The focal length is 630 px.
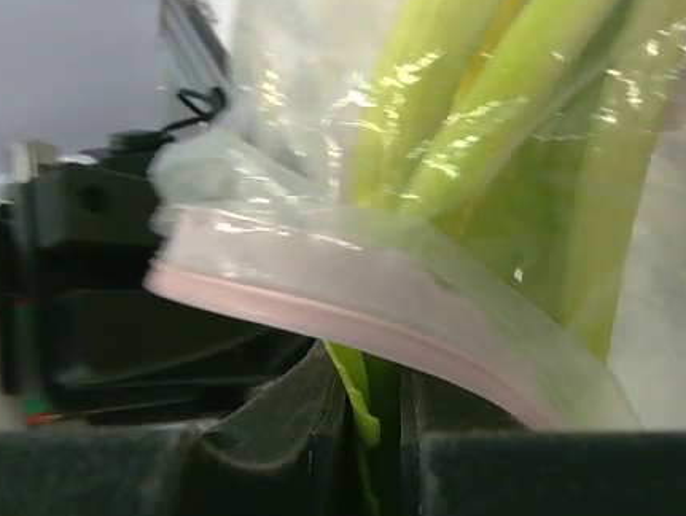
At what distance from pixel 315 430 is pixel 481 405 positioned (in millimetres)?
24

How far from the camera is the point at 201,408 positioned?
19.8 cm

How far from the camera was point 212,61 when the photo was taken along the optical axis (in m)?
0.672

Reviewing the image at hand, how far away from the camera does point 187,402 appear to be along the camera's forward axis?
192 mm

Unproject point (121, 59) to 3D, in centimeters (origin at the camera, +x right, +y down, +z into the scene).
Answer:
(-27.8, -25.1, 81.3)

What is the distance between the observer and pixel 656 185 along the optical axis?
0.792ft

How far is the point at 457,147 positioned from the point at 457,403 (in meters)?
0.067

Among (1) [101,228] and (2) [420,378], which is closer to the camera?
(2) [420,378]

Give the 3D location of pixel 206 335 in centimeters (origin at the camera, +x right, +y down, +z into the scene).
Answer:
(-3.6, 2.1, 17.3)

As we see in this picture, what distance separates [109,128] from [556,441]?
0.923 m

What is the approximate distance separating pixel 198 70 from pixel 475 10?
0.632 metres

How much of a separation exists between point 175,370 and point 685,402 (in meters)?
0.206

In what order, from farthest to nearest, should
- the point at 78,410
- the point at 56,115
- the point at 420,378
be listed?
the point at 56,115
the point at 78,410
the point at 420,378

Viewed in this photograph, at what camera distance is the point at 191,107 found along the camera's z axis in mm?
746

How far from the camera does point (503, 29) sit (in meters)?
0.137

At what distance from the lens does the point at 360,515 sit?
9.3 cm

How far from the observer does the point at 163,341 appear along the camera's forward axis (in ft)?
0.538

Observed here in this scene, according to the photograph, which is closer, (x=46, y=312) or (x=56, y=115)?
(x=46, y=312)

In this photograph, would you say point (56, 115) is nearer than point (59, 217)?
No

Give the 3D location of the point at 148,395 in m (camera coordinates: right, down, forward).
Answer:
(-0.052, 0.037, 0.177)

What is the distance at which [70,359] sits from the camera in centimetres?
15.2

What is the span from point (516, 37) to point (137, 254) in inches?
4.33

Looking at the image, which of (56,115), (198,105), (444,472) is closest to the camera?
(444,472)
